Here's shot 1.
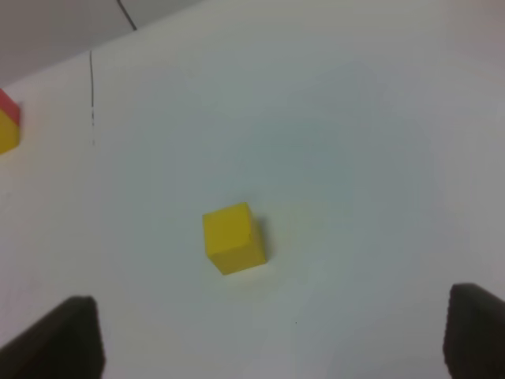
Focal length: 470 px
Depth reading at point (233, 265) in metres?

0.410

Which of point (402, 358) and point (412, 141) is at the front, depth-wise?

point (402, 358)

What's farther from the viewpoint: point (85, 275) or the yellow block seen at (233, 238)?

point (85, 275)

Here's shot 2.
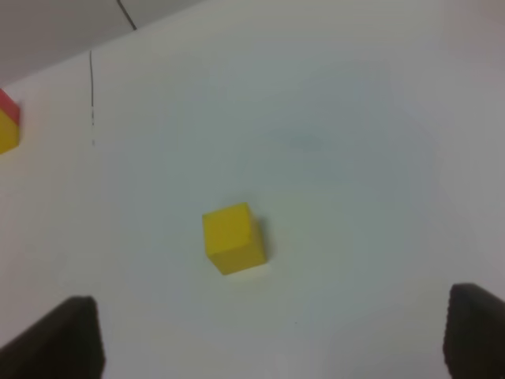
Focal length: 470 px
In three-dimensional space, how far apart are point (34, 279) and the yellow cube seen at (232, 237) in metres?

0.221

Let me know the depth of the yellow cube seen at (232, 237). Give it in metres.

0.388

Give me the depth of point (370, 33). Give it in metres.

0.574

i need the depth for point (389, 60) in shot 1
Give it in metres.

0.537

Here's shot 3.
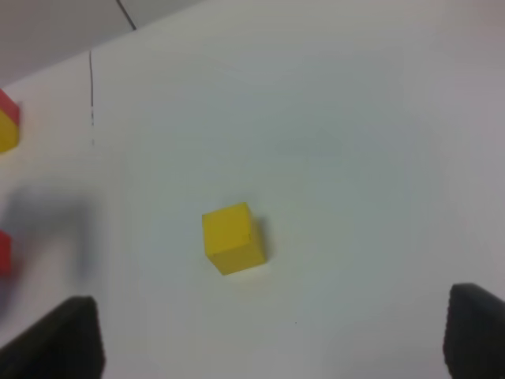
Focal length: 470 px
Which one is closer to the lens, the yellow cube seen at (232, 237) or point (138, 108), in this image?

yellow cube seen at (232, 237)

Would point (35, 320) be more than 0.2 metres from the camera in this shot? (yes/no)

yes

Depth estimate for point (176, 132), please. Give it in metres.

0.554

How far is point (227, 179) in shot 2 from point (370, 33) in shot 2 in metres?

0.257

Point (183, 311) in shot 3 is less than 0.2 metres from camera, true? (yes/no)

no

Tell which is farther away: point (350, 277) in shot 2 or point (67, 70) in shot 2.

point (67, 70) in shot 2

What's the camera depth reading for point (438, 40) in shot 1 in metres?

0.536

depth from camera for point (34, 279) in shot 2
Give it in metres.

0.474

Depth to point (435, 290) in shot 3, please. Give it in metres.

0.371

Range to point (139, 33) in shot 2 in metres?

0.701

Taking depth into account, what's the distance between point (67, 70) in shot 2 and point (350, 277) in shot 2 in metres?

0.520

